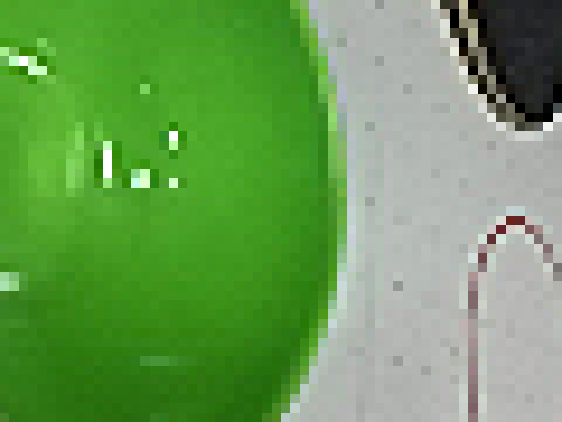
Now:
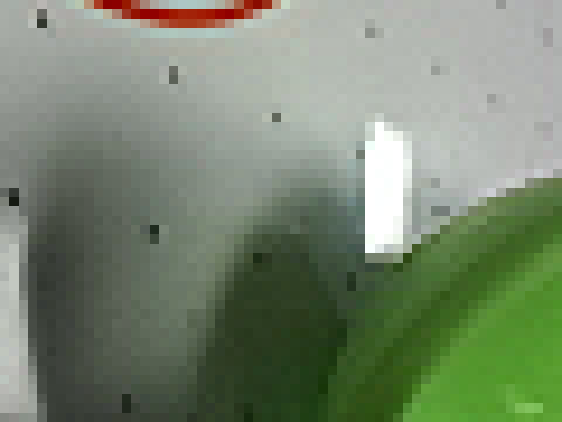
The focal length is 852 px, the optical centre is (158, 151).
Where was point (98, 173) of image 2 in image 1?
out of view
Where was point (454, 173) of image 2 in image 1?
out of view
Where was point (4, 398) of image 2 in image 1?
out of view
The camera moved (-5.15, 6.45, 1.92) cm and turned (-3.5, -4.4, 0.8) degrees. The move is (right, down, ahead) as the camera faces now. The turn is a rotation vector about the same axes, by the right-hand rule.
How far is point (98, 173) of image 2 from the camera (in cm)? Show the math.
Match in image 1: out of view, so can't triangulate
Depth ~ 12.4 cm
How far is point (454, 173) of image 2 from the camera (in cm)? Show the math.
Match in image 1: out of view, so can't triangulate
Depth ~ 19.0 cm
